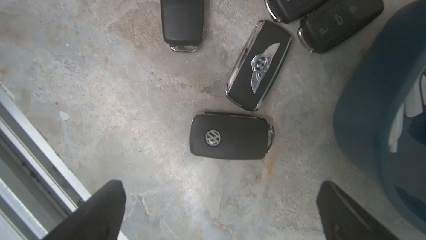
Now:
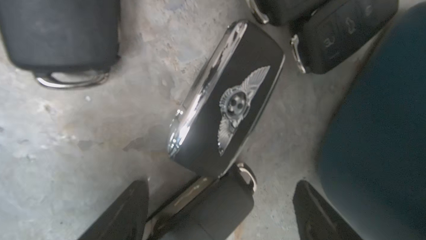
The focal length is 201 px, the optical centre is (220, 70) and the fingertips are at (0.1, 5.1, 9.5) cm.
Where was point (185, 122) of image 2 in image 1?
[233, 75]
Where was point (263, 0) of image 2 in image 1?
[276, 8]
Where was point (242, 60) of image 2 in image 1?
[262, 40]
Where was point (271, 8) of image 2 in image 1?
[282, 13]
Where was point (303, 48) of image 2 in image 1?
[308, 36]
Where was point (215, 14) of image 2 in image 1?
[251, 19]
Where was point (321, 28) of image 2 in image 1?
[316, 22]
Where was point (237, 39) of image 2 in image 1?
[258, 29]
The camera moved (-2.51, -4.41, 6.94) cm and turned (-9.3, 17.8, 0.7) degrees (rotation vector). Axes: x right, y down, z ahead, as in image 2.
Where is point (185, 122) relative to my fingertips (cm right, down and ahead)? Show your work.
Same point in image 1: (233, 75)
Lens distortion: small
Corrected for the turn = (233, 75) rotated by (9.3, -17.8, -0.7) degrees = (169, 42)
Parallax in y = 42 - 122 = -80 px
Pixels from centre = 42 - 70 = -28 px
Depth = (focal length · move down - pixels from centre · move ahead) / parallax = (201 · (-4.41) - (-28) · 6.94) / (-80) = (-886.41 - (-194.32)) / (-80) = -692.09 / (-80) = 8.7 cm
Right of the camera = (x - centre x) · depth / focal length = (185 - 220) · 8.7 / 201 = -1.5 cm
Down from the camera = (y - centre y) · depth / focal length = (122 - 70) · 8.7 / 201 = 2.3 cm
Offset = (right, down, depth) - fingertips = (-1.5, 2.3, 8.7) - (0.1, 5.1, 9.5) = (-1.6, -2.8, -0.8) cm
Between the fingers? no
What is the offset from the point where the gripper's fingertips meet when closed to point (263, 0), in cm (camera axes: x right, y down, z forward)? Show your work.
Same point in image 1: (276, 8)
Lens distortion: small
Corrected for the turn = (276, 8) rotated by (9.3, -17.8, -0.7) degrees = (213, -27)
Parallax in x = 213 - 263 = -50 px
Pixels from centre = 213 - 220 = -7 px
Depth = (focal length · move right - pixels from centre · move ahead) / parallax = (201 · (-2.51) - (-7) · 6.94) / (-50) = (-504.51 - (-48.58)) / (-50) = -455.93 / (-50) = 9.1 cm
Right of the camera ≈ 2.0 cm
Down from the camera ≈ -3.0 cm
Offset = (right, down, depth) - fingertips = (2.0, -3.0, 9.1) - (0.1, 5.1, 9.5) = (1.9, -8.1, -0.4) cm
Between the fingers? no
